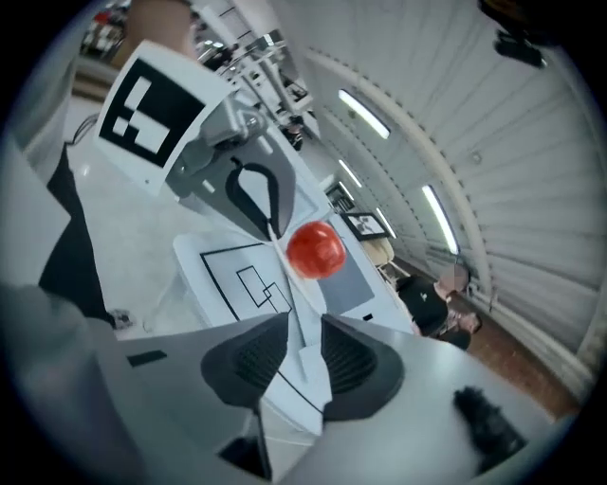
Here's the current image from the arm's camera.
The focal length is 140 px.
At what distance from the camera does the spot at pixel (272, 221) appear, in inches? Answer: 6.3 inches
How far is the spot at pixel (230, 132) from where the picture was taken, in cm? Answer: 7.7 centimetres
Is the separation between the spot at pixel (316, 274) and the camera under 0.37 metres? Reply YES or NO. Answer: YES
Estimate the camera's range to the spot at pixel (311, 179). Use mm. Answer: 328 millimetres
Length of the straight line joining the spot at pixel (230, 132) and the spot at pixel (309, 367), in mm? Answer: 399 millimetres
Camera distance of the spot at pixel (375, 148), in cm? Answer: 273.8 centimetres
